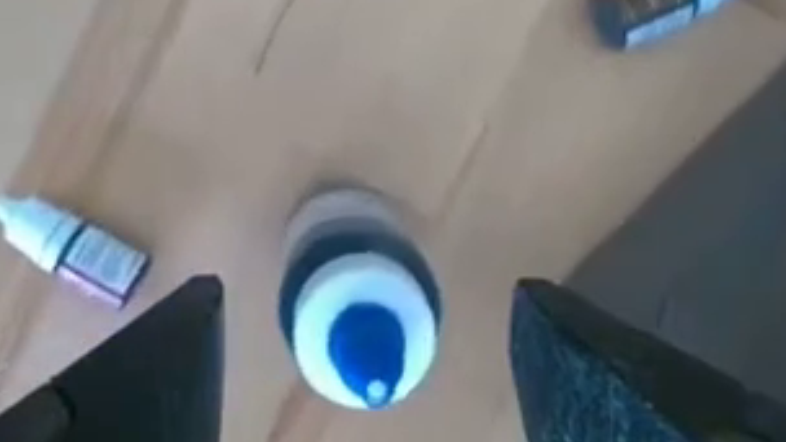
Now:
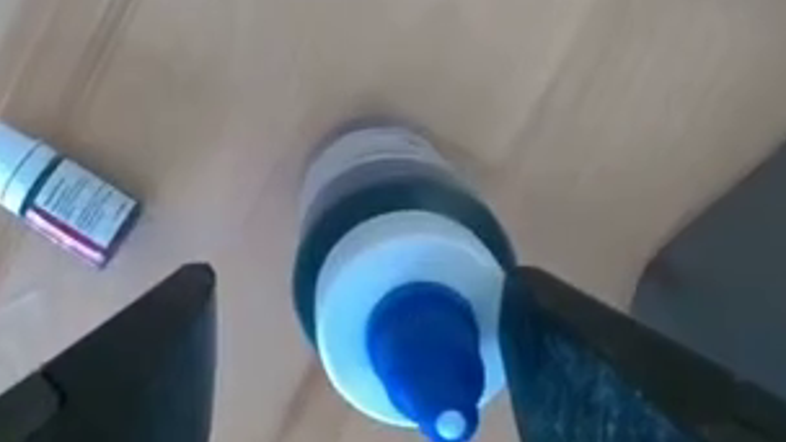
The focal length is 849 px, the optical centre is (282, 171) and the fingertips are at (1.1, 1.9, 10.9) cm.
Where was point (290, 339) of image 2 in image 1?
[275, 364]
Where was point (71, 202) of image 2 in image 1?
[95, 259]
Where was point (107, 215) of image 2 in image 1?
[124, 268]
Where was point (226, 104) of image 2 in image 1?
[216, 173]
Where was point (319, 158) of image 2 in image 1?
[294, 218]
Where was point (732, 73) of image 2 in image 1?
[612, 136]
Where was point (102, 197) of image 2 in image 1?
[119, 254]
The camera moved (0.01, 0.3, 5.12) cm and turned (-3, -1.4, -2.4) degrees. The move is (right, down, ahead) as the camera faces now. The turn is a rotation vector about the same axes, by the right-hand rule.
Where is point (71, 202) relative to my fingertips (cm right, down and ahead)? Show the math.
Same point in image 1: (95, 259)
Lens distortion: small
Corrected for the turn = (95, 259) rotated by (3, 1.4, 2.4) degrees = (115, 207)
Parallax in x = 115 - 71 = 44 px
Pixels from centre = 115 - 282 = -167 px
Depth = (focal length · move right - pixels from centre · move ahead) / parallax = (849 · 0.01 - (-167) · 5.12) / 44 = (8.49 - (-855.04)) / 44 = 863.53 / 44 = 19.6 cm
Right of the camera = (x - centre x) · depth / focal length = (71 - 282) · 19.6 / 849 = -4.9 cm
Down from the camera = (y - centre y) · depth / focal length = (202 - 171) · 19.6 / 849 = 0.7 cm
From the fingertips = (right, down, depth) - fingertips = (-4.9, 0.7, 19.6) - (1.1, 1.9, 10.9) = (-6.0, -1.2, 8.7) cm
Would the fingertips close on that exact spot? no
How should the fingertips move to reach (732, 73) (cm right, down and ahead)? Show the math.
Same point in image 1: (612, 136)
Lens distortion: small
Corrected for the turn = (612, 136) rotated by (3, 1.4, 2.4) degrees = (639, 105)
Parallax in x = 639 - 732 = -93 px
Pixels from centre = 639 - 282 = 357 px
Depth = (focal length · move right - pixels from centre · move ahead) / parallax = (849 · 0.01 - 357 · 5.12) / (-93) = (8.49 - 1827.84) / (-93) = -1819.35 / (-93) = 19.6 cm
Right of the camera = (x - centre x) · depth / focal length = (732 - 282) · 19.6 / 849 = 10.4 cm
Down from the camera = (y - centre y) · depth / focal length = (73 - 171) · 19.6 / 849 = -2.3 cm
From the fingertips = (right, down, depth) - fingertips = (10.4, -2.3, 19.6) - (1.1, 1.9, 10.9) = (9.3, -4.2, 8.7) cm
Would the fingertips close on that exact spot? no
